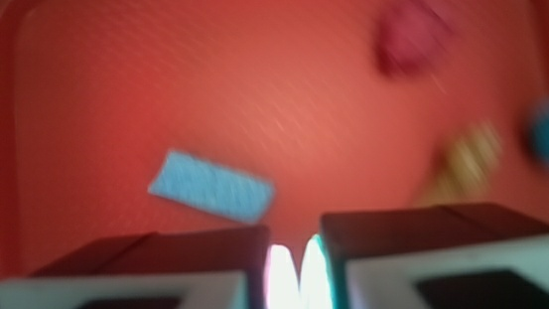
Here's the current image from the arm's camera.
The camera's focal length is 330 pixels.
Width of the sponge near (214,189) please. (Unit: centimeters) 2.8 centimeters wide.
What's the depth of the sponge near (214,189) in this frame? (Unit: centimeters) Estimated at 19.0 centimeters.
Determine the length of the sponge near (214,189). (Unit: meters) About 0.066 meters, I think.
